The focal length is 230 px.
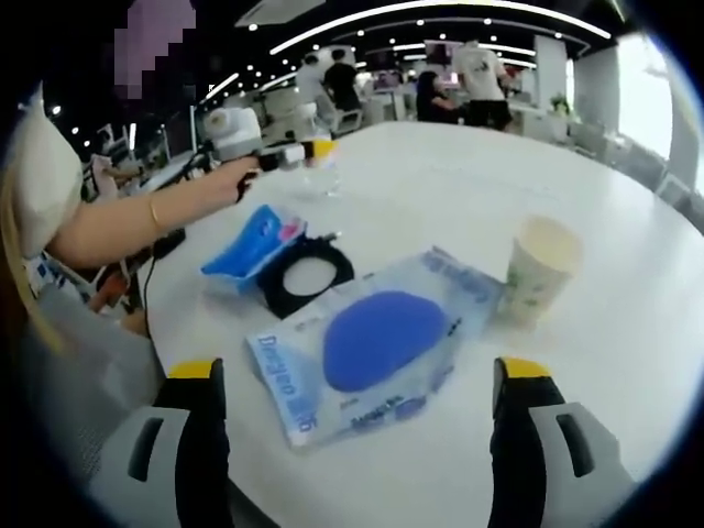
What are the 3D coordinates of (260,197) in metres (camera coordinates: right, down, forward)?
(-0.221, -0.143, 0.490)

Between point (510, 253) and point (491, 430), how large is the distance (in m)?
0.201

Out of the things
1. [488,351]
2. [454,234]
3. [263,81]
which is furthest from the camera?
[263,81]

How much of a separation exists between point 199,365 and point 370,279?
0.174 m

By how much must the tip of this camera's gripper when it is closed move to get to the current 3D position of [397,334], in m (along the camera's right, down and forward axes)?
(0.022, 0.006, 0.053)

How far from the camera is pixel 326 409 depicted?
143mm

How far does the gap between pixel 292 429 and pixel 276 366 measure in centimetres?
5.3

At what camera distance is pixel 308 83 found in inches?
104.75

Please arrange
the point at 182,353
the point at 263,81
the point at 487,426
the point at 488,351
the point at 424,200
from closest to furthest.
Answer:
the point at 487,426
the point at 488,351
the point at 182,353
the point at 424,200
the point at 263,81

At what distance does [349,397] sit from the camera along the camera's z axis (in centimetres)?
15.0

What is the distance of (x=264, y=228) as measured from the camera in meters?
0.288

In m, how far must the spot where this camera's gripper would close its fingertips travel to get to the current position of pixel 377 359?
0.047

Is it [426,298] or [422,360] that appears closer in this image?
[422,360]

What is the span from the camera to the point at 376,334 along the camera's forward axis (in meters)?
0.184

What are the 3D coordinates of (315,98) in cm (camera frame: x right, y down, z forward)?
(-61.4, -239.2, 282.5)

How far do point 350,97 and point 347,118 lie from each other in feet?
1.029

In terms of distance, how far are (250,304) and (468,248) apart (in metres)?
0.264

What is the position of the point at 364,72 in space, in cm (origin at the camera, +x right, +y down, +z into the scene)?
(12.0, -280.9, 266.1)

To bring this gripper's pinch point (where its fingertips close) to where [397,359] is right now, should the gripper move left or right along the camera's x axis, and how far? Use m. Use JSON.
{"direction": "right", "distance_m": 0.020}

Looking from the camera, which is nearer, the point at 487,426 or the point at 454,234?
the point at 487,426

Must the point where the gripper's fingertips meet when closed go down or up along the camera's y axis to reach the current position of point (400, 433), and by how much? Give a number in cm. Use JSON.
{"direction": "down", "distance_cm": 6.7}

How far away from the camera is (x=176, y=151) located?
1.758 feet

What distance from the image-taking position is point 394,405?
14.2 cm

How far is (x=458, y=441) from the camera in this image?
0.373 ft

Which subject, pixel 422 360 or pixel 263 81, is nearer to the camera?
pixel 422 360

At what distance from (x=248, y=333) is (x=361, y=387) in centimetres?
13.3

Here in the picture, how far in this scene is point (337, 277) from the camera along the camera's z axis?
0.810ft
